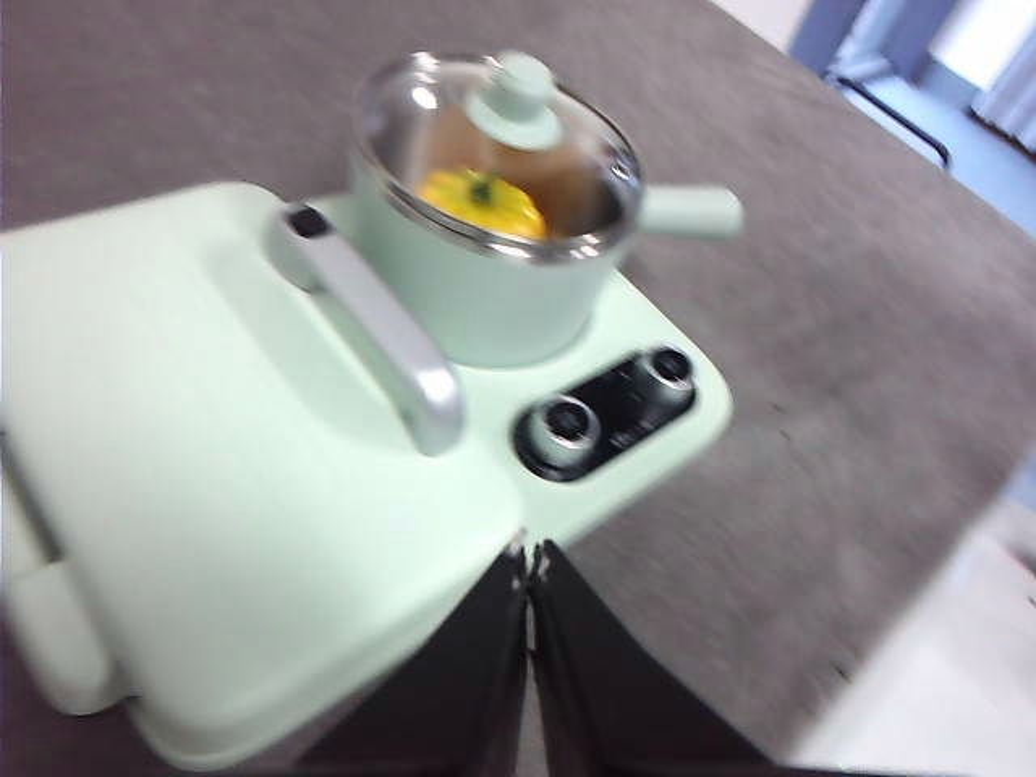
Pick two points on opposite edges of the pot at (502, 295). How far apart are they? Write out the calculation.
Real size: about 16.3 cm
Opposite edges: (432, 54), (596, 297)
Apparent size = sqrt((596 - 432)^2 + (297 - 54)^2) = 293 px
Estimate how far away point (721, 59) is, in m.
0.876
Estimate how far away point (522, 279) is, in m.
0.355
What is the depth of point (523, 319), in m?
0.380
